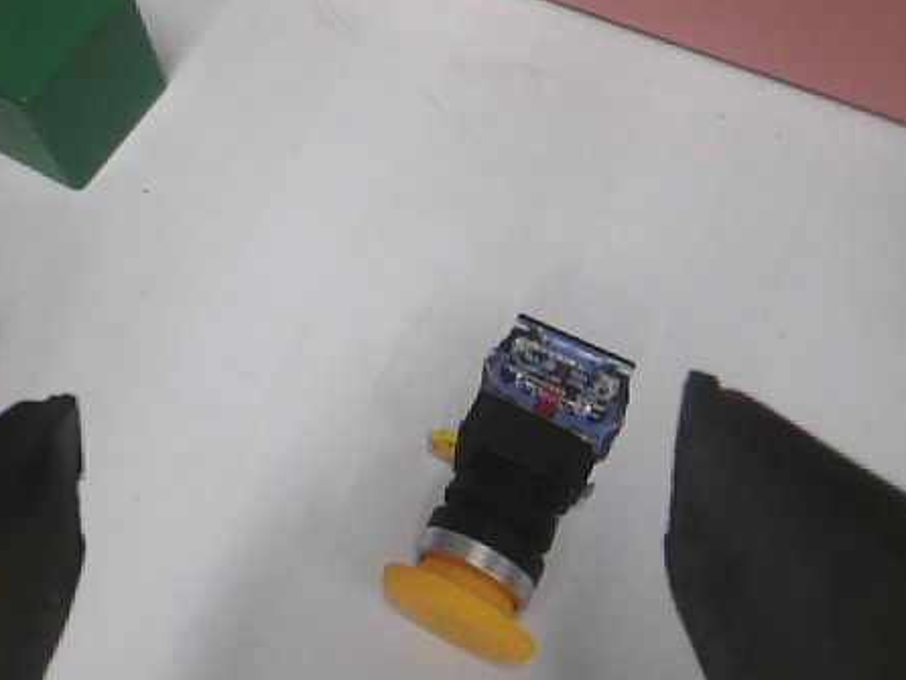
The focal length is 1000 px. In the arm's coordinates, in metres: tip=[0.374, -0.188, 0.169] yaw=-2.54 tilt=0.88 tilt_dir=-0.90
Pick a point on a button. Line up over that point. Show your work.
Button: at (521, 488)
Going straight down, the gripper lands at: (393, 668)
Error right in the image ≈ 0.031 m
Error up in the image ≈ 0.036 m
Image right, in the arm's axes = (cos(yaw), sin(yaw)) = (cos(-2.54), sin(-2.54)) = (-0.824, -0.566)
Image up, in the arm's axes = (-sin(yaw), cos(yaw)) = (0.566, -0.824)
Move = error right * image right + error up * image up = 0.031 * (-0.824, -0.566) + 0.036 * (0.566, -0.824) = (-0.005, -0.047) m
New position = tip + move = (0.374, -0.188) + (-0.005, -0.047) = (0.369, -0.235) m
Distance to move = sqrt((-0.005)^2 + (-0.047)^2) = 0.047 m
Lined up already (within 0.02 m)? 0.047 >= 0.02, so no
